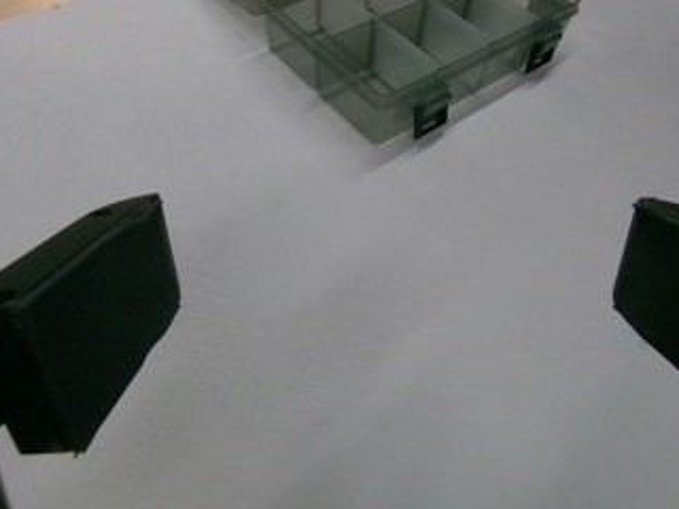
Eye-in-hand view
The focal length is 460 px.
**Question:** Report the depth value at the spot at (128, 75). Measure in centimeters.
**Answer:** 32.3 cm

**Question:** Can you tell how far the spot at (580, 71) is from the camera? Measure in centimeters.
**Answer:** 34.7 cm

**Question:** How far apart, point to point, are the spot at (523, 51) and the spot at (580, 71)? Measure in centimeters.
**Answer:** 6.4 cm

